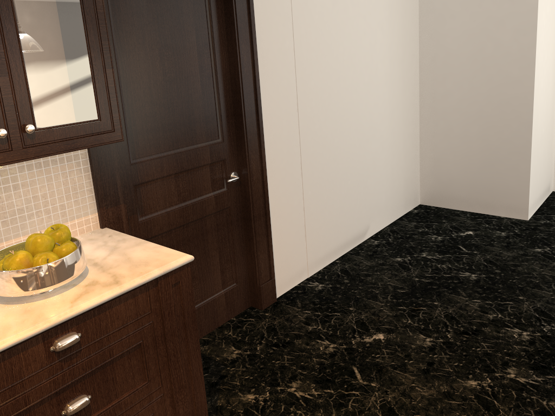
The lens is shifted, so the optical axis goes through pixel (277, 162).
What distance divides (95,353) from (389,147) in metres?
3.34

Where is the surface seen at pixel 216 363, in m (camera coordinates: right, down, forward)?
(-0.34, 1.11, 2.64)

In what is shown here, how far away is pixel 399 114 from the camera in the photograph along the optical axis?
4.47 m

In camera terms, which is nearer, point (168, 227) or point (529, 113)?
point (168, 227)

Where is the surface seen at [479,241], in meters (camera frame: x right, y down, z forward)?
(1.68, 0.66, 3.98)

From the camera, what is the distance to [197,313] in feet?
9.33

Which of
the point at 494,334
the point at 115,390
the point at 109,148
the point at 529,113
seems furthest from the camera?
the point at 529,113

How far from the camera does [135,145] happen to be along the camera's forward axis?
96.1 inches

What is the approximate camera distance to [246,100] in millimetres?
2888

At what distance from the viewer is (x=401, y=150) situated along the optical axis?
4584mm

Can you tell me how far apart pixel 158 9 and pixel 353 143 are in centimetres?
199

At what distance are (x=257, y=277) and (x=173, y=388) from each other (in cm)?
130

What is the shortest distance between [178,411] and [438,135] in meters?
3.70

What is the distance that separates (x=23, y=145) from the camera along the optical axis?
5.39 feet

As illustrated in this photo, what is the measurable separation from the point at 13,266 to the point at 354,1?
120 inches

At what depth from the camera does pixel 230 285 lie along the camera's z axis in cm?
306

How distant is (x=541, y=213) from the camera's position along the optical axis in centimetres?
452

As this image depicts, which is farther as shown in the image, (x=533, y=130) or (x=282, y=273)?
(x=533, y=130)

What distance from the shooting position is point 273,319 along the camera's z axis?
304 cm

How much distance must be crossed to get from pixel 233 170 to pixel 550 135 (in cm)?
354

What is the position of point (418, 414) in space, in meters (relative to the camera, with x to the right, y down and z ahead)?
(0.64, 1.14, 2.17)

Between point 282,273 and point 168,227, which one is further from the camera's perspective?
point 282,273

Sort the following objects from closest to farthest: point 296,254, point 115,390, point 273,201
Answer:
point 115,390, point 273,201, point 296,254
